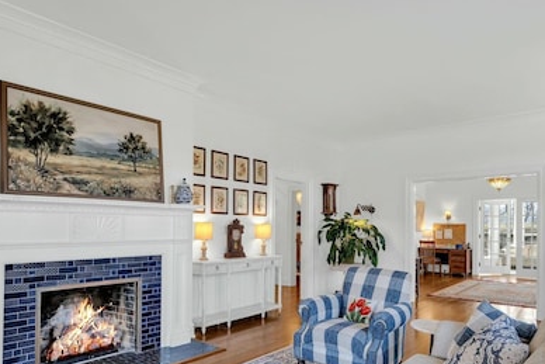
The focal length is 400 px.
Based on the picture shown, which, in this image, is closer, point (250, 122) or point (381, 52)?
point (381, 52)

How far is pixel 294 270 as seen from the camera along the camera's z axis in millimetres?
8944

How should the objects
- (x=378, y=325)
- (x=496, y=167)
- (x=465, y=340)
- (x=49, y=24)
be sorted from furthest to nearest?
(x=496, y=167) → (x=49, y=24) → (x=378, y=325) → (x=465, y=340)

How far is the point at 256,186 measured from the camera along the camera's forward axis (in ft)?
18.3

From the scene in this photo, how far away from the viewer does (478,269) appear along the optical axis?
33.7ft

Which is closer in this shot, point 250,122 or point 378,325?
point 378,325

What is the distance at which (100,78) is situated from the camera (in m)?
3.71

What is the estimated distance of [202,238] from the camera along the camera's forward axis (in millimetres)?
4583

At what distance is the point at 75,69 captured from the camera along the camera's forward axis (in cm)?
356

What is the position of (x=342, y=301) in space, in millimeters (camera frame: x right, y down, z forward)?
(633, 1085, 3481)

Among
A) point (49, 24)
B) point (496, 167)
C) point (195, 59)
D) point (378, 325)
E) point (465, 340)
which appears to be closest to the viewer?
point (465, 340)

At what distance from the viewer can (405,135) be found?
6437 mm

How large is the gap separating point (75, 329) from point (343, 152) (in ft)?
16.8

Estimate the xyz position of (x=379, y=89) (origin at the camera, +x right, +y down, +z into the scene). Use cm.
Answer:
(121, -101, 455)

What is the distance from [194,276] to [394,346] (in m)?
2.43

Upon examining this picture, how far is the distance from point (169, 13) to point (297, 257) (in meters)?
7.05

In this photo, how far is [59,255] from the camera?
3.27 metres

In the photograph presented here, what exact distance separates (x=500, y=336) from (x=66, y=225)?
3206mm

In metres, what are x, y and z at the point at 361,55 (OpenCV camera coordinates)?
(0.81, -1.12, 3.71)

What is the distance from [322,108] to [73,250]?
3.38 metres

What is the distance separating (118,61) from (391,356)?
346 cm

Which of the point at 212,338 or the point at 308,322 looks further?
the point at 212,338

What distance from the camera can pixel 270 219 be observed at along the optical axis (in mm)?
5678
